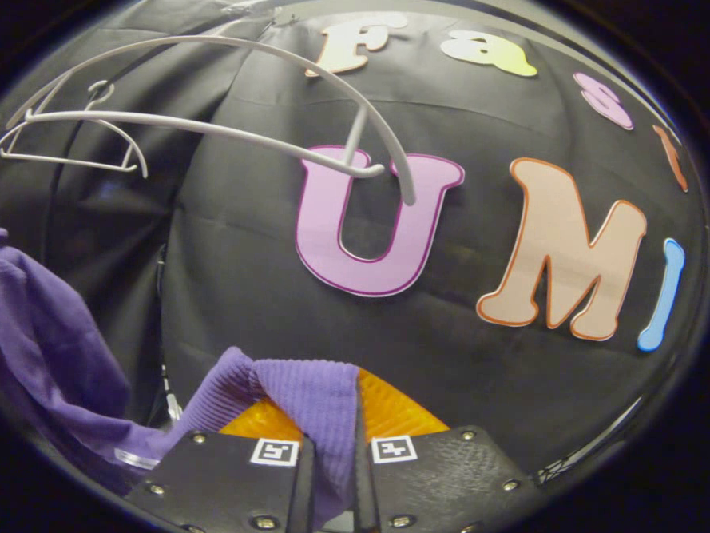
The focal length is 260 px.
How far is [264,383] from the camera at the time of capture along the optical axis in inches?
4.29

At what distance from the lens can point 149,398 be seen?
0.585 m

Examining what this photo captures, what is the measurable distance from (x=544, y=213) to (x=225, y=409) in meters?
0.467

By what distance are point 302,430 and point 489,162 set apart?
46.8cm

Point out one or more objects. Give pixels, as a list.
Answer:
- purple garment [50,347]

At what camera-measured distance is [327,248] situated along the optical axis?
0.483 m

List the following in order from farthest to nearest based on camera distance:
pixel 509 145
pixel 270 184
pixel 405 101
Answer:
1. pixel 270 184
2. pixel 405 101
3. pixel 509 145

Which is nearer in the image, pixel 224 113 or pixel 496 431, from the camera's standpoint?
pixel 496 431

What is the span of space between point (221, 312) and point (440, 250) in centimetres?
49.8

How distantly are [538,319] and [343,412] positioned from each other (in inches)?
16.20

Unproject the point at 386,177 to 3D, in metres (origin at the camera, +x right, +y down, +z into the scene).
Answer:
(0.061, -0.185, 0.439)

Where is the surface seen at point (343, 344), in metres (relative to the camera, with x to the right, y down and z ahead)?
(-0.021, 0.168, 0.468)

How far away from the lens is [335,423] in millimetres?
87

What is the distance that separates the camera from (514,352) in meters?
0.365

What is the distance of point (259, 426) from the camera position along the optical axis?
8.2 cm

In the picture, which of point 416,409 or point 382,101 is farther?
point 382,101

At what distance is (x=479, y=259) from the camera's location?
1.258 feet

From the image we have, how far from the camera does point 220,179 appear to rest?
0.540m
